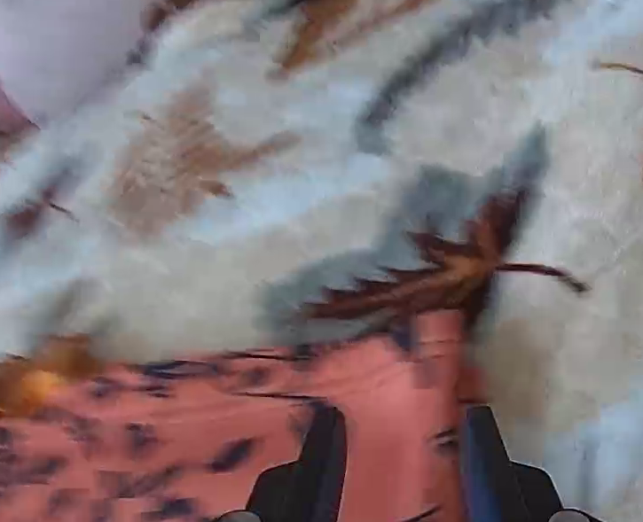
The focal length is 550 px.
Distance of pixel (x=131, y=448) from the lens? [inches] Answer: 8.4 inches.
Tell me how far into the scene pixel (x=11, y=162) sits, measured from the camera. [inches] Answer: 21.4 inches.
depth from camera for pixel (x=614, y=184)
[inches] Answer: 7.5 inches.
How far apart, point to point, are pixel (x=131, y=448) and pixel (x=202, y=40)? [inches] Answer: 14.6 inches.
